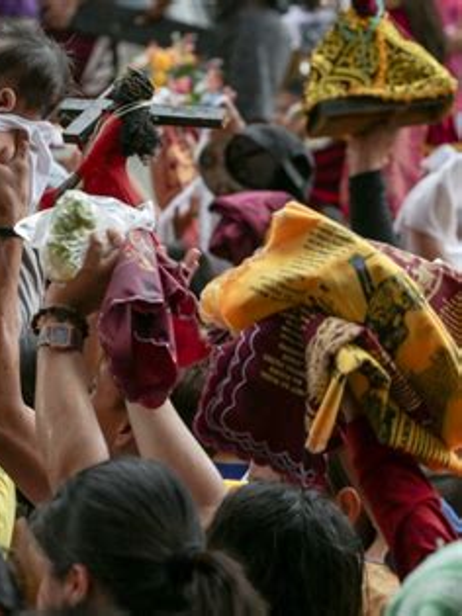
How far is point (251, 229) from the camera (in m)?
13.124
